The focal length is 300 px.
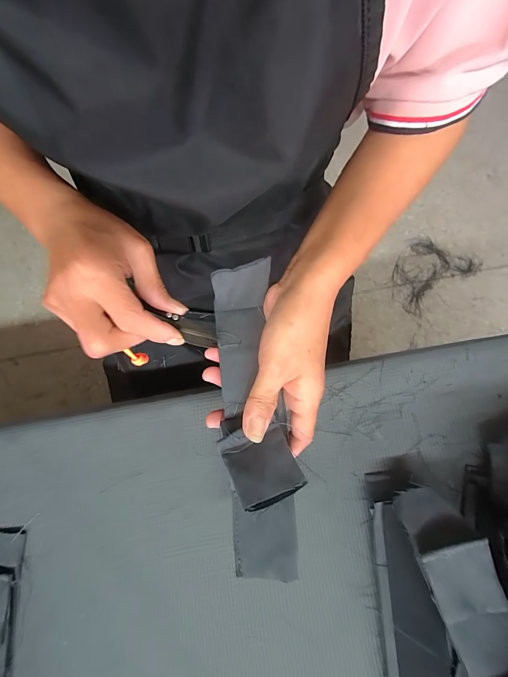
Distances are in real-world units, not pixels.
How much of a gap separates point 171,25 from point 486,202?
5.807 ft

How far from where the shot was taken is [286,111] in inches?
6.39

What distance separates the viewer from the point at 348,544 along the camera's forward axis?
0.879 ft

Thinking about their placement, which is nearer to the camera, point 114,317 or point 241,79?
point 241,79

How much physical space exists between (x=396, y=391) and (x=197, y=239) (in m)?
0.24

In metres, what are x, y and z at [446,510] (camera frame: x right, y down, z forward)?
(0.144, 0.128, 0.227)

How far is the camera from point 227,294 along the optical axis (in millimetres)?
218

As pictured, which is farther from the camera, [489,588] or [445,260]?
[445,260]

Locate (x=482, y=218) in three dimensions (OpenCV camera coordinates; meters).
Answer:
(1.035, -0.542, 1.369)

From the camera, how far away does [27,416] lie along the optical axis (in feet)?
3.52

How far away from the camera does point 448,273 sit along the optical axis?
4.083 feet

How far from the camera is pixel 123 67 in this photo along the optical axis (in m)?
0.13

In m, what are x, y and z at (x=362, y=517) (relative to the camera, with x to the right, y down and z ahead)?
(0.097, 0.160, 0.271)

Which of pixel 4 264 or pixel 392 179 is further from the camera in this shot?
pixel 4 264

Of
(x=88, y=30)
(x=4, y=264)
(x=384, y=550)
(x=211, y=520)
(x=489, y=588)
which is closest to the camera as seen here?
(x=88, y=30)

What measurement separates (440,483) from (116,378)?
44.4 cm

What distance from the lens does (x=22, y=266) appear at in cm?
125.2

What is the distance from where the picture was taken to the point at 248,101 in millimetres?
156

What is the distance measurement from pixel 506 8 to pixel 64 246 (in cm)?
28.6

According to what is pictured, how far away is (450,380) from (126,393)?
44.4 cm

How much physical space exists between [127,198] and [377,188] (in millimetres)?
185

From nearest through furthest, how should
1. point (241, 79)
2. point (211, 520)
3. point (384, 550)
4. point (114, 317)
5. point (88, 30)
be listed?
point (88, 30) < point (241, 79) < point (114, 317) < point (384, 550) < point (211, 520)

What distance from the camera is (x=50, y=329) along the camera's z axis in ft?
3.95
